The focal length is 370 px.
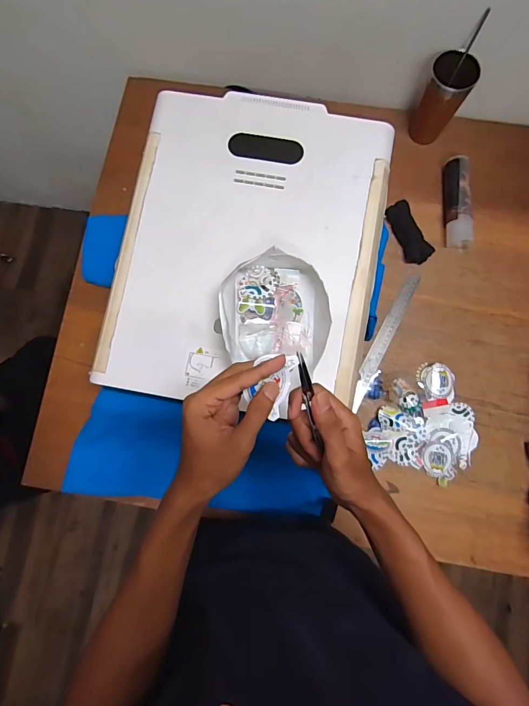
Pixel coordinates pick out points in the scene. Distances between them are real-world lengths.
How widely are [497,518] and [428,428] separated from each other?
20.1 centimetres

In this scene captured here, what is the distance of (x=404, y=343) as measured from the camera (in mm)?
716

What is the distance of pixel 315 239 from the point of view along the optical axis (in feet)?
1.91

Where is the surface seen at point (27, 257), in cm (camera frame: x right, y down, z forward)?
(-103.6, -41.7, 161.4)

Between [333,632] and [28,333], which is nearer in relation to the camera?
[333,632]

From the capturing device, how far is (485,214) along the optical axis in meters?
0.78

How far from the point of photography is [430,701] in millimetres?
276

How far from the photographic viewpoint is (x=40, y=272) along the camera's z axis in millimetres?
1630

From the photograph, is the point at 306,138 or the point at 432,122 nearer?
the point at 306,138

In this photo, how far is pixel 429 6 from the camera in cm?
61.0

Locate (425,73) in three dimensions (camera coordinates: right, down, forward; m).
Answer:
(0.303, -0.526, 0.697)

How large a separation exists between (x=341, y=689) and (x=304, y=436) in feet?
0.64

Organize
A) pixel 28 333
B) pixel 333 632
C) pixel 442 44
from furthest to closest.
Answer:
pixel 28 333 → pixel 442 44 → pixel 333 632

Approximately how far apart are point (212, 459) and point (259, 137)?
52.8 cm

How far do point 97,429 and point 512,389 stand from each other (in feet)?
2.56

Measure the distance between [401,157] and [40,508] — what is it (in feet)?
5.41

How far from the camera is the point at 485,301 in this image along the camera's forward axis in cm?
72.8

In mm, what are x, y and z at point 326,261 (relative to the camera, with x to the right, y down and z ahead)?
(96, -143, 576)

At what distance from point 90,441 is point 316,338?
0.45 m

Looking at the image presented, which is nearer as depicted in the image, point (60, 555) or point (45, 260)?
point (60, 555)

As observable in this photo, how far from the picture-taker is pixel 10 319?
157.8 centimetres

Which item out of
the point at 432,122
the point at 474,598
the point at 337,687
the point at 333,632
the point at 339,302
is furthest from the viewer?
the point at 474,598

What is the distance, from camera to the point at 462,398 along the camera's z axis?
0.72 m
